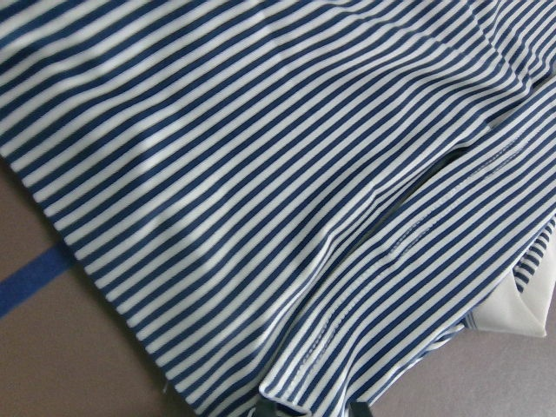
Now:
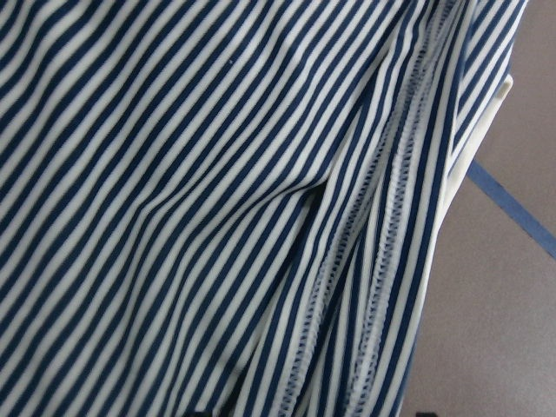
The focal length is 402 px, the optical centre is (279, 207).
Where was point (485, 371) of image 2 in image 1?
out of view
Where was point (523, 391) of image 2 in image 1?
out of view
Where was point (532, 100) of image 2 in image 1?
out of view
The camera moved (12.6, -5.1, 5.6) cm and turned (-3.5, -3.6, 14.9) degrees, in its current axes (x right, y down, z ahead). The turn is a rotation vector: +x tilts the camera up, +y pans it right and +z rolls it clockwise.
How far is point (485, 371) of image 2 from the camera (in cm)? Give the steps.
Match in image 1: out of view, so can't triangulate
Depth ≈ 19.9 cm
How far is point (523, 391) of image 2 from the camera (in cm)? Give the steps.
Match in image 1: out of view, so can't triangulate
Depth ≈ 20.7 cm
